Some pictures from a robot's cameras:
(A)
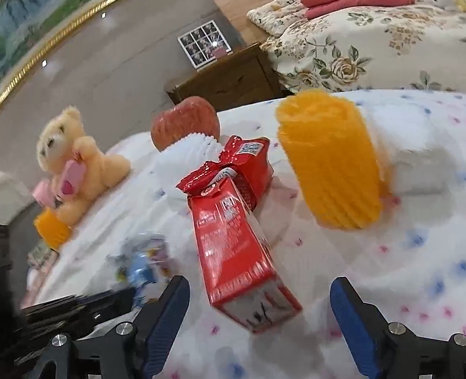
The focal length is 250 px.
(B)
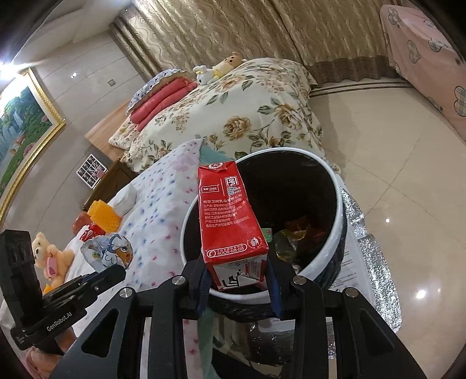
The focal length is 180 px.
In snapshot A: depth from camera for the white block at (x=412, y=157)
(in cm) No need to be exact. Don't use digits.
Eleven centimetres.

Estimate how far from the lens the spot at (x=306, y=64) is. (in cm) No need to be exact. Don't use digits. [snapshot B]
One hundred twenty-six centimetres.

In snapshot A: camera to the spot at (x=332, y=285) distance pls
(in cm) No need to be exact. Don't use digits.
Ten centimetres.

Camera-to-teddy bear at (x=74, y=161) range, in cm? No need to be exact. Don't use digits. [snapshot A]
Thirty-nine centimetres.

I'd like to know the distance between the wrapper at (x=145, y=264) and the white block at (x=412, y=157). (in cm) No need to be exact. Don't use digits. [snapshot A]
Nineteen centimetres.

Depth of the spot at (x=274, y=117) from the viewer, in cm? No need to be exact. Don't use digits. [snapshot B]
Seventy centimetres.

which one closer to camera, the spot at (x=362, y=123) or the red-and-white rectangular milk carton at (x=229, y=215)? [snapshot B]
The red-and-white rectangular milk carton at (x=229, y=215).

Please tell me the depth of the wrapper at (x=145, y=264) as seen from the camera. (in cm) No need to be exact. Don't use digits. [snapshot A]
Sixteen centimetres.

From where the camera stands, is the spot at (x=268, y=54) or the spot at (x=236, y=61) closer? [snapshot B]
The spot at (x=236, y=61).

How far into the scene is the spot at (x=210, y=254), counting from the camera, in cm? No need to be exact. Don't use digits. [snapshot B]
Eight centimetres.

